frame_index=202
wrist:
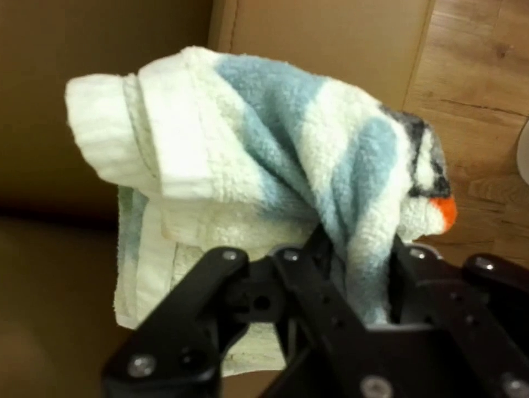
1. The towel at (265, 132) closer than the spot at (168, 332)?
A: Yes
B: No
B
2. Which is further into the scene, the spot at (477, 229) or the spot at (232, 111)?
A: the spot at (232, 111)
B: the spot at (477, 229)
B
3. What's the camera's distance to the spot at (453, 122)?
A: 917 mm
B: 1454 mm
A
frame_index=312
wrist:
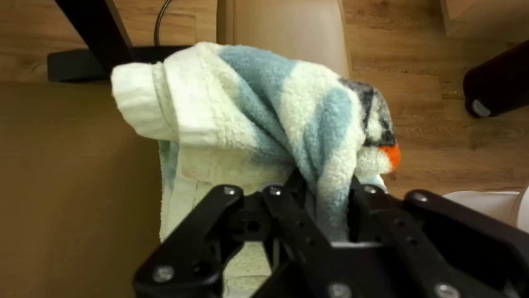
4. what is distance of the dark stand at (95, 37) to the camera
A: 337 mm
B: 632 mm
B
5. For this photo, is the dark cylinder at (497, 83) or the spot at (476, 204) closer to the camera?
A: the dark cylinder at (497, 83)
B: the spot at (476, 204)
B
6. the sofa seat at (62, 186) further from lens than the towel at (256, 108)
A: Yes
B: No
A
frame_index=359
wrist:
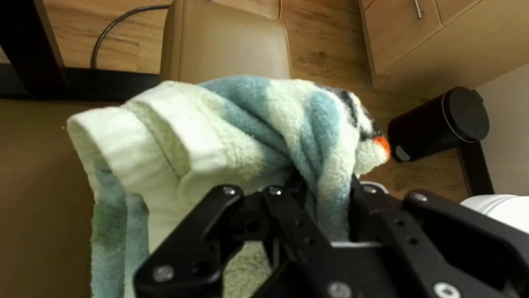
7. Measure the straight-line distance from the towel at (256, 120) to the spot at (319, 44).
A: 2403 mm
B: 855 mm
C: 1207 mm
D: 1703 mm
C
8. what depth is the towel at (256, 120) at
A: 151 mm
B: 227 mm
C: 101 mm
A
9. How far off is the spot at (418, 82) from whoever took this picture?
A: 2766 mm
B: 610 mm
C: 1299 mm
C
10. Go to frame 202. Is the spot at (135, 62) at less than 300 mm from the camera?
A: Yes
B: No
B
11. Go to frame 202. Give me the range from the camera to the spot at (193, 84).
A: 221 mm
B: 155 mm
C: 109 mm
B
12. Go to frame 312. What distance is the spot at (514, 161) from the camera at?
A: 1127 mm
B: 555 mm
A
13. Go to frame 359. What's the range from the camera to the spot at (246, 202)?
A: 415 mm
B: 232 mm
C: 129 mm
C
